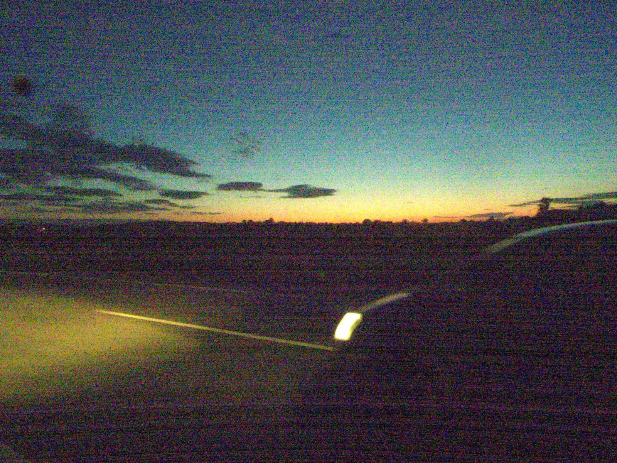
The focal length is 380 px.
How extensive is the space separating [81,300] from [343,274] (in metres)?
8.49

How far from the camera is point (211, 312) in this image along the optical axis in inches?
308

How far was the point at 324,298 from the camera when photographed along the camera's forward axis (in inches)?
381

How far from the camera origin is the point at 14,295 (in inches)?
408

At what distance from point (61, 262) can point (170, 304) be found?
2089 cm

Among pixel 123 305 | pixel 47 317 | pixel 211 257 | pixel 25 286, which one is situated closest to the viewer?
pixel 47 317

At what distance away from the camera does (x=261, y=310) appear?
8081 millimetres

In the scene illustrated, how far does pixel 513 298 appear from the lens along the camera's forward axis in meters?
2.86

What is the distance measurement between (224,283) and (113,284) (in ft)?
12.2

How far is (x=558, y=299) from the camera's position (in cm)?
257

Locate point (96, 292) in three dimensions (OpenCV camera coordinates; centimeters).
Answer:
(-616, 170, 1094)

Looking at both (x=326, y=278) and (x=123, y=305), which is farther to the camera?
(x=326, y=278)

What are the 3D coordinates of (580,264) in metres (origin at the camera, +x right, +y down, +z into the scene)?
(1.78, 0.21, 2.48)

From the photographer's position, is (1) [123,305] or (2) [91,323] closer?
(2) [91,323]

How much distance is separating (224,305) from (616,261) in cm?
764

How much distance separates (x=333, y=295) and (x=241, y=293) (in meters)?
2.59

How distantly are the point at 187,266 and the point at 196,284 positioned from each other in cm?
637

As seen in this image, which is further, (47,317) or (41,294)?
(41,294)

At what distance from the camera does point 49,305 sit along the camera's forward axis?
346 inches

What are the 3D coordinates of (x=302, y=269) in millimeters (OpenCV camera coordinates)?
(-282, 1504, 15601)

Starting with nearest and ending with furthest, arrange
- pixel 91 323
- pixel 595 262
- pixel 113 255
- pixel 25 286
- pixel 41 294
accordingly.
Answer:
pixel 595 262 < pixel 91 323 < pixel 41 294 < pixel 25 286 < pixel 113 255

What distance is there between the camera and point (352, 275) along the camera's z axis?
46.8 ft

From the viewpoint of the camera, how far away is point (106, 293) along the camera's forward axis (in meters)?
10.7
